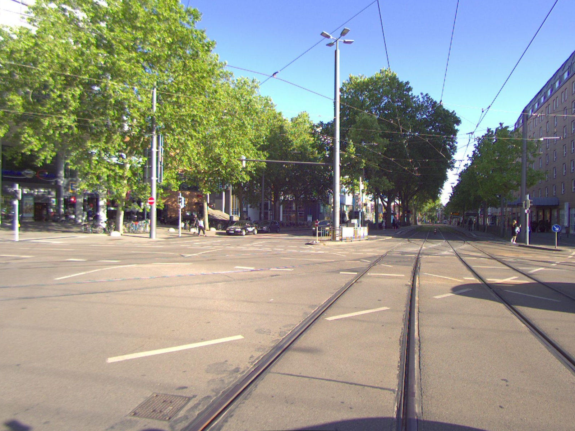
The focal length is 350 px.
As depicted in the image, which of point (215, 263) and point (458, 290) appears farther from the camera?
point (215, 263)

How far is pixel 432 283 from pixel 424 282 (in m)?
0.34

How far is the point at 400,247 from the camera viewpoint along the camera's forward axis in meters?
20.4

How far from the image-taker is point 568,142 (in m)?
50.7

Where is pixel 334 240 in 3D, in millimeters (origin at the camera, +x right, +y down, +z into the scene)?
(3110, 1566, 23162)

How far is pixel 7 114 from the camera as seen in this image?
25.3m

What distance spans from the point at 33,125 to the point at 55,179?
72.7 feet

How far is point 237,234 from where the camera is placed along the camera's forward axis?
33.9 m

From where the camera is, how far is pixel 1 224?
137ft

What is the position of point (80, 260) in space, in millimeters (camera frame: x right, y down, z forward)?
(-7371, 1552, 12958)

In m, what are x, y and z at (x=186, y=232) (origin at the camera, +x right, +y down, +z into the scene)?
(-10.90, 1.79, 38.86)

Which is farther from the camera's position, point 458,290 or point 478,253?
point 478,253

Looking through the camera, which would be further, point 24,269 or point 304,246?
point 304,246

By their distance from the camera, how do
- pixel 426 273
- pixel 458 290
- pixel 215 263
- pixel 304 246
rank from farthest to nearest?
1. pixel 304 246
2. pixel 215 263
3. pixel 426 273
4. pixel 458 290

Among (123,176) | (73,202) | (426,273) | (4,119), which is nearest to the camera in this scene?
(426,273)

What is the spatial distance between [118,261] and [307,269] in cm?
679

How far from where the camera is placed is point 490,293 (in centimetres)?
735

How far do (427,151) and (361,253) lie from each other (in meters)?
37.0

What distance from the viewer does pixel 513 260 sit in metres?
14.0

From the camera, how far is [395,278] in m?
9.33

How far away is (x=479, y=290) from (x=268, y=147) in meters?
39.2

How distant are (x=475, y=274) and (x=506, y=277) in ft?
2.66

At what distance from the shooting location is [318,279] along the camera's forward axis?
9.15 m
